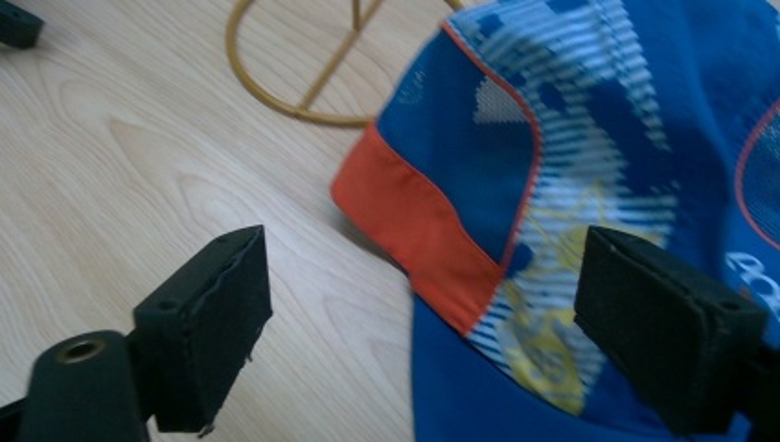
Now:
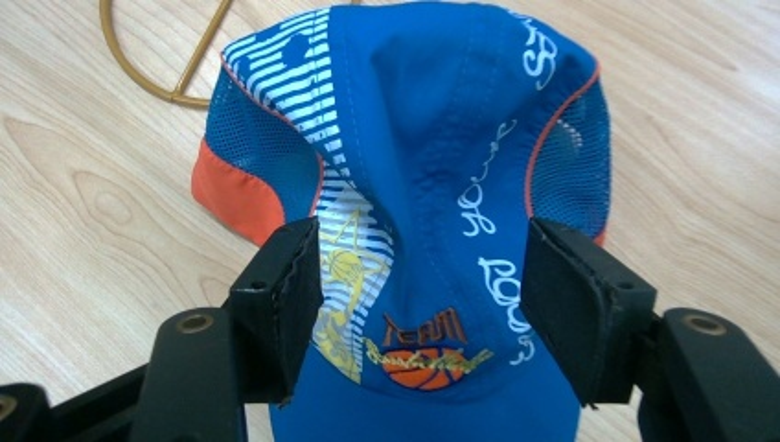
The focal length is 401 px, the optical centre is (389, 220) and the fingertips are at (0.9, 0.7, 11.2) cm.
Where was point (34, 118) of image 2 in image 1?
[142, 122]
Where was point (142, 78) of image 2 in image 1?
[265, 93]
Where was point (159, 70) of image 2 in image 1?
[280, 90]
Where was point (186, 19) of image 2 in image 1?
[309, 50]
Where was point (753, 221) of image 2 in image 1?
out of view
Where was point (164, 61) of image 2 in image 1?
[286, 83]
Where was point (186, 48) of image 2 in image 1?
[309, 74]
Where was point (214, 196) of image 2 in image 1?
[361, 196]
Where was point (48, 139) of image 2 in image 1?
[156, 142]
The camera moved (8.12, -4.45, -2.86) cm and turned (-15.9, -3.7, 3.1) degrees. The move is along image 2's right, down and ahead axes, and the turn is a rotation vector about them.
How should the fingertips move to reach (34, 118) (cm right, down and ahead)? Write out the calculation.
Same point in image 1: (142, 122)
Lens distortion: small
Without the rotation = (142, 122) rotated by (15.9, 3.7, -3.1) degrees = (144, 13)
Parallax in x = 144 − 34 = 110 px
Pixels from centre = 144 − 389 = -245 px
Depth = (focal length × move right − pixels from centre × move ahead) / parallax = (401 × 8.12 − (-245) × (-2.86)) / 110 = (3256.12 − 700.7) / 110 = 2555.42 / 110 = 23.2 cm
Right of the camera ≈ -20.7 cm
Down from the camera ≈ -6.0 cm
Offset = (right, down, depth) − fingertips = (-20.7, -6.0, 23.2) − (0.9, 0.7, 11.2) = (-21.6, -6.7, 12.0) cm
Would closing now pinch that exact spot? no
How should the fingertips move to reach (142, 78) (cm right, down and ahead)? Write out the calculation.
Same point in image 1: (265, 93)
Lens distortion: small
Without the rotation = (265, 93) rotated by (15.9, 3.7, -3.1) degrees = (267, -33)
Parallax in x = 267 − 142 = 125 px
Pixels from centre = 267 − 389 = -122 px
Depth = (focal length × move right − pixels from centre × move ahead) / parallax = (401 × 8.12 − (-122) × (-2.86)) / 125 = (3256.12 − 348.92) / 125 = 2907.2 / 125 = 23.3 cm
Right of the camera ≈ -14.5 cm
Down from the camera ≈ -8.3 cm
Offset = (right, down, depth) − fingertips = (-14.5, -8.3, 23.3) − (0.9, 0.7, 11.2) = (-15.4, -9.0, 12.1) cm
Would closing now pinch that exact spot? no
